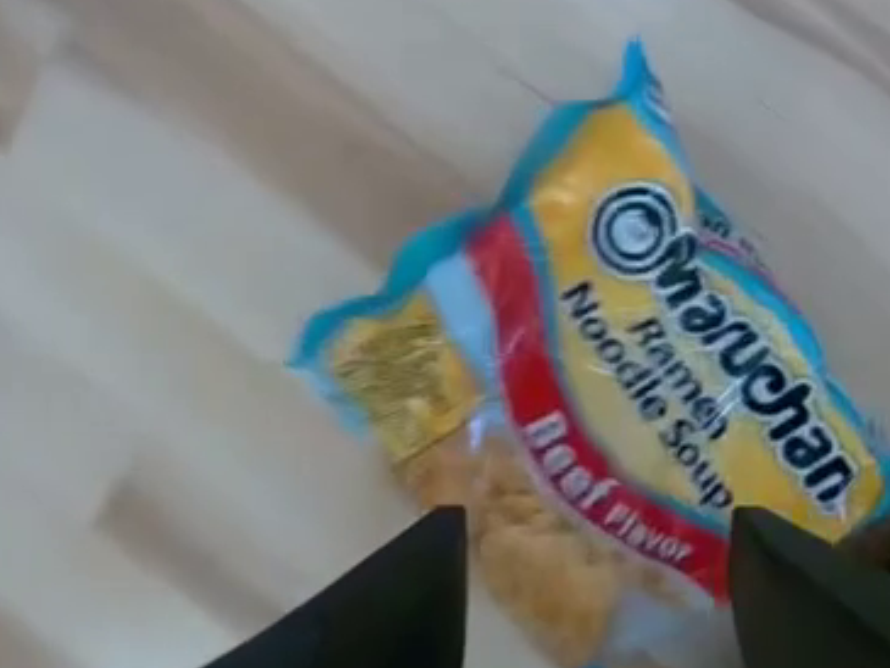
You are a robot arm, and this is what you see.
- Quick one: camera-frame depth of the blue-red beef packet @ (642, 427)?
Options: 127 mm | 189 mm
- 189 mm
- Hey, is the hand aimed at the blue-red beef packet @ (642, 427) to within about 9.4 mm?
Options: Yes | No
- No
